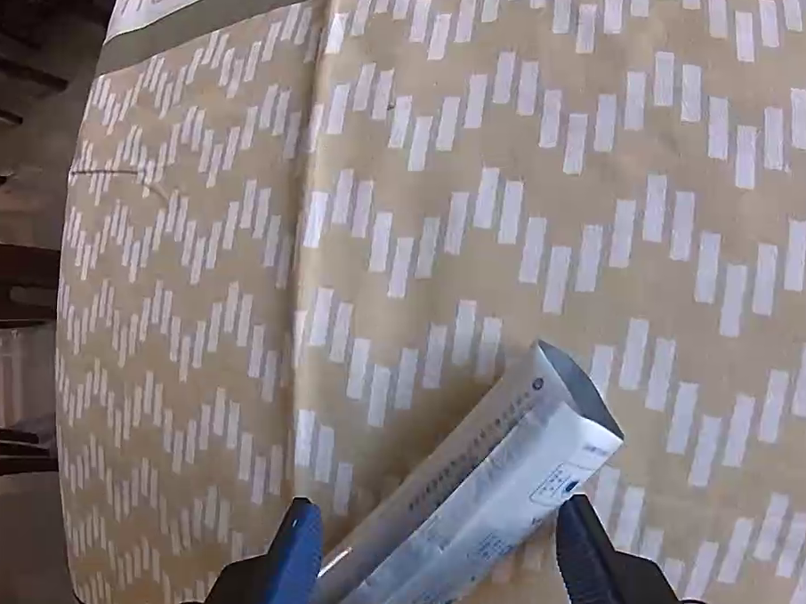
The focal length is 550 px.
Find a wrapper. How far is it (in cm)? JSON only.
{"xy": [487, 478], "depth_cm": 12.0}
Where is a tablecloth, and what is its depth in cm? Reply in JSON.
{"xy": [702, 193], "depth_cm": 12.1}
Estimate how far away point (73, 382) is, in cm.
23.9
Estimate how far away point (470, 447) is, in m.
0.12
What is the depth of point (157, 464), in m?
0.21
